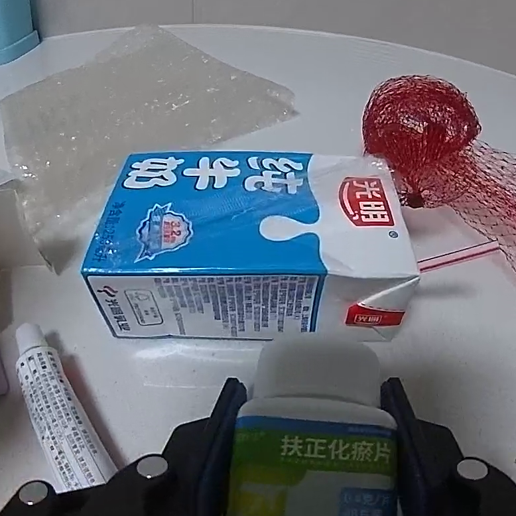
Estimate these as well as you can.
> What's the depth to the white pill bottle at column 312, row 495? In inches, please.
3.2 in
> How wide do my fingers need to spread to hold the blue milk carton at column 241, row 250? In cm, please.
7.2 cm
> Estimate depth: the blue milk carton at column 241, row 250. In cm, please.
12.3 cm
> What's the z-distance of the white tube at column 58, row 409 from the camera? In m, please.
0.108 m
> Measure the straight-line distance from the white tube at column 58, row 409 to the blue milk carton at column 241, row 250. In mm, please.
80 mm
